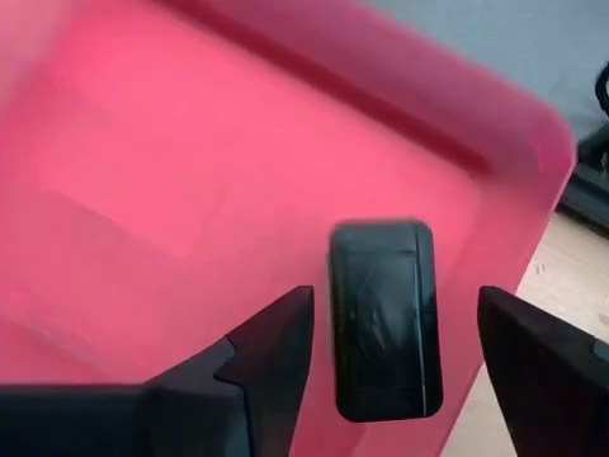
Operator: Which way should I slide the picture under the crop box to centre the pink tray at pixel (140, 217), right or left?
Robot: right
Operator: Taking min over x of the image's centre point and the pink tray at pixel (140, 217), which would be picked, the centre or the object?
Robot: the object
